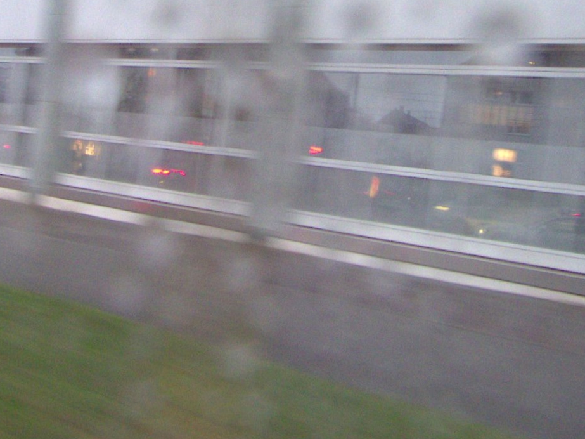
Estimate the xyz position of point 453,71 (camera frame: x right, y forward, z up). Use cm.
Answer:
(227, 895, 202)

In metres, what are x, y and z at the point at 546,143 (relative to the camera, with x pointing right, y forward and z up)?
(3.39, 8.63, 0.99)

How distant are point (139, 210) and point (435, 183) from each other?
17.0 feet

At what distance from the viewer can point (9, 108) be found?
13265 millimetres

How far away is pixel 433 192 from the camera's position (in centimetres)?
921

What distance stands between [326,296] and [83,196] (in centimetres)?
690

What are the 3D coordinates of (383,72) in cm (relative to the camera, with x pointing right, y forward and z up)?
(135, 939, 213)

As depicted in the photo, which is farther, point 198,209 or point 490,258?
point 198,209

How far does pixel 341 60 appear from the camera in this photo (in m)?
10.1

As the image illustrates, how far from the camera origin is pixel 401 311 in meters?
6.44

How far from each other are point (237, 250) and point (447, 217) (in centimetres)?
679

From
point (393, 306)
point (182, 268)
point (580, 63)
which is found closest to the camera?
point (393, 306)

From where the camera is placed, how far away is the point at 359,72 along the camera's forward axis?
31.4 feet

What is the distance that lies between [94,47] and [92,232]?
14.4ft

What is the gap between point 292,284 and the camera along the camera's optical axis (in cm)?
708

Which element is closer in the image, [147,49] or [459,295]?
[459,295]

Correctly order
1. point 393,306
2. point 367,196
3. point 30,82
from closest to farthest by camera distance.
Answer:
1. point 393,306
2. point 367,196
3. point 30,82

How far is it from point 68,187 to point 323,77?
5610 millimetres

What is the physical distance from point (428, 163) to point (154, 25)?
5.56 metres

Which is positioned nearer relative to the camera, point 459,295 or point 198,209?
point 459,295

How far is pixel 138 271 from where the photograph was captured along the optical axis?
22.0ft

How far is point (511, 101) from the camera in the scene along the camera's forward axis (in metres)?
8.87

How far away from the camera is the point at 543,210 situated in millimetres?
8516
